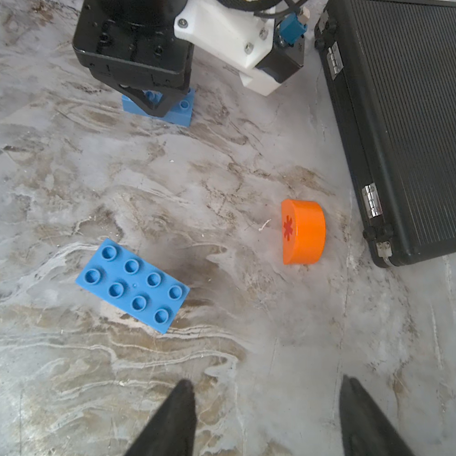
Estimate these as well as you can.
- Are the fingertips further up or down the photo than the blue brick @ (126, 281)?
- Down
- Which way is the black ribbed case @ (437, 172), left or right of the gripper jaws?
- Right
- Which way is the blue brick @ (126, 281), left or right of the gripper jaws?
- Left
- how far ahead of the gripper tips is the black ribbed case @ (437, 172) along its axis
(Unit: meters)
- 0.257 m
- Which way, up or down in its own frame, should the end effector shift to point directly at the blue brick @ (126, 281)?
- Down
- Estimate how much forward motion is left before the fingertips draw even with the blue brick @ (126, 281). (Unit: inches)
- 3.9 in
